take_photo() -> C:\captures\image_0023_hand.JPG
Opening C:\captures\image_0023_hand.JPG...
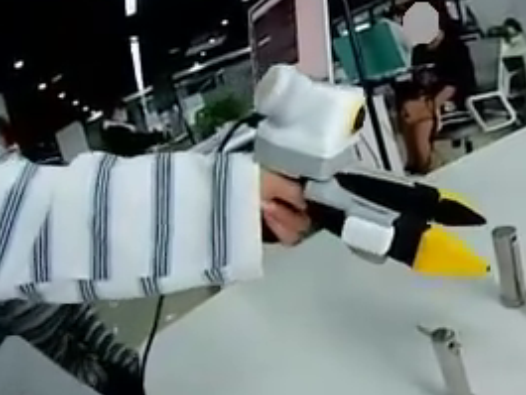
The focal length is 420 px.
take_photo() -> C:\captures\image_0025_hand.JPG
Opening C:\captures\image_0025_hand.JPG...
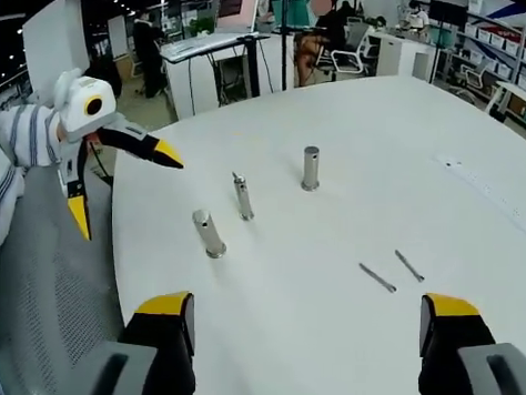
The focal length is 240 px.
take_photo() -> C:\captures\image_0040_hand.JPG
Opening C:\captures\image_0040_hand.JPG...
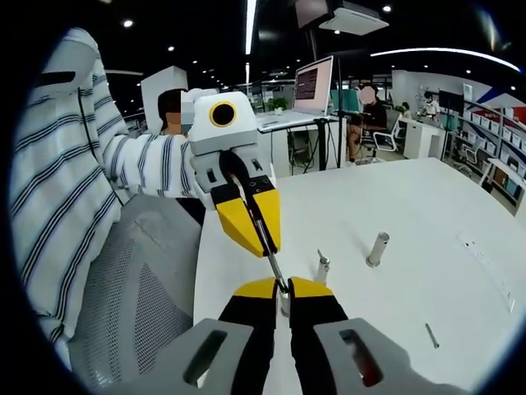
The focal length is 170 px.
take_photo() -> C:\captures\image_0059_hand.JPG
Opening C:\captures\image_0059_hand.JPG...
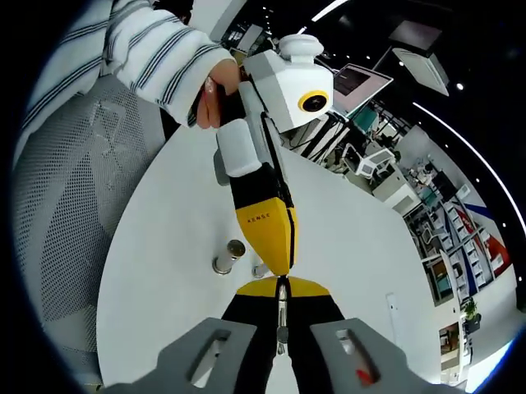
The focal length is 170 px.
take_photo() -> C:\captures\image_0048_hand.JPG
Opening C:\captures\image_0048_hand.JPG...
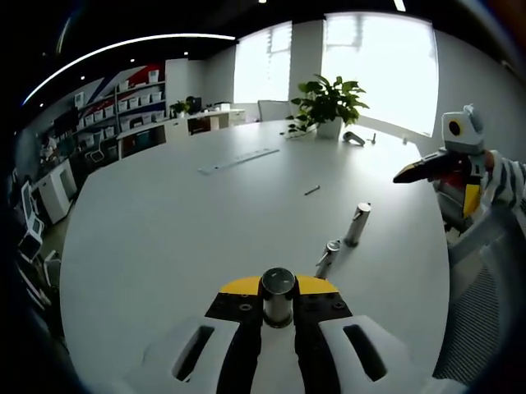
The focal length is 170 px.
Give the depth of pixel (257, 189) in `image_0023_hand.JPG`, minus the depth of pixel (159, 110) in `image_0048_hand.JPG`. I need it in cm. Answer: -312.3 centimetres
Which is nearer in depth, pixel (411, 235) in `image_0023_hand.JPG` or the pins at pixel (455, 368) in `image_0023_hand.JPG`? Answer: The pins at pixel (455, 368) in `image_0023_hand.JPG`
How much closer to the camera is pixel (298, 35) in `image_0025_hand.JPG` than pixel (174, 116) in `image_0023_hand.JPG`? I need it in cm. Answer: 332.0 centimetres
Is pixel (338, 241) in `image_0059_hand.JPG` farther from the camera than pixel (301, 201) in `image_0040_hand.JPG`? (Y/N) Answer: N
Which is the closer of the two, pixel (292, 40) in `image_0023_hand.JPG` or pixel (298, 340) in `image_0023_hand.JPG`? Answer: Pixel (298, 340) in `image_0023_hand.JPG`
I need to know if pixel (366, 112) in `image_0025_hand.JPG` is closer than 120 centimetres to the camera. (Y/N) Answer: Y
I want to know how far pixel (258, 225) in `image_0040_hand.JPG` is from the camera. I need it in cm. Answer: About 11.6 centimetres
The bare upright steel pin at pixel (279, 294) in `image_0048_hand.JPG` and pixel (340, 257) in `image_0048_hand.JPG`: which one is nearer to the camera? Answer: The bare upright steel pin at pixel (279, 294) in `image_0048_hand.JPG`
